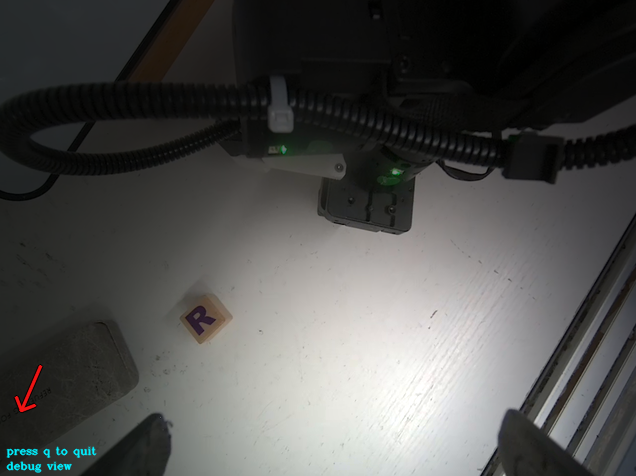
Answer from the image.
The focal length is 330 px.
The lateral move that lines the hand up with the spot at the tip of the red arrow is 25.7 centimeters to the left.
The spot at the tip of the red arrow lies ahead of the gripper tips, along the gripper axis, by 12.2 centimeters.
